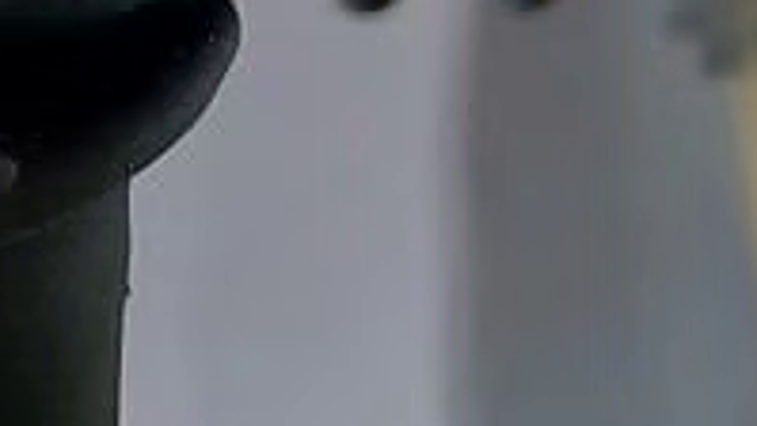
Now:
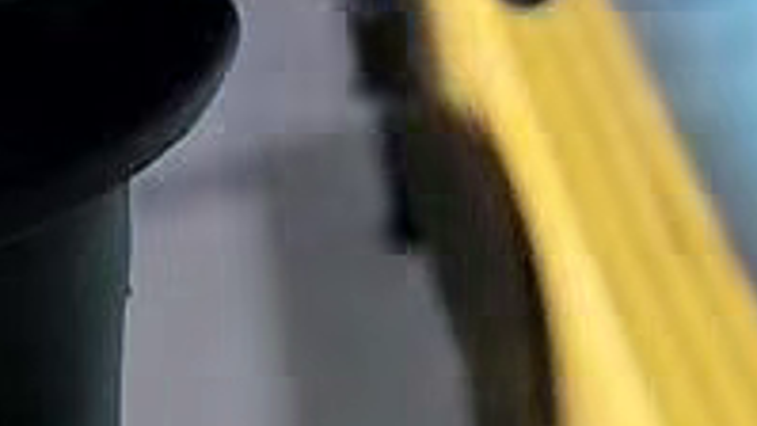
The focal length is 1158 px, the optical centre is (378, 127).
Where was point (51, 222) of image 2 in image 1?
on the gripper
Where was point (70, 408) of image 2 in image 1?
on the gripper
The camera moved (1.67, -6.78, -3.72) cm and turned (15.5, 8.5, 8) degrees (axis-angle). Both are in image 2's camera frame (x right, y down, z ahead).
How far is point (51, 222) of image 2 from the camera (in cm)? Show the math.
Same point in image 1: it moves with the camera, so can't triangulate
Depth by eye ≈ 6.7 cm
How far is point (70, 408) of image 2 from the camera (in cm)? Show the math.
Same point in image 1: it moves with the camera, so can't triangulate
Depth by eye ≈ 7.7 cm
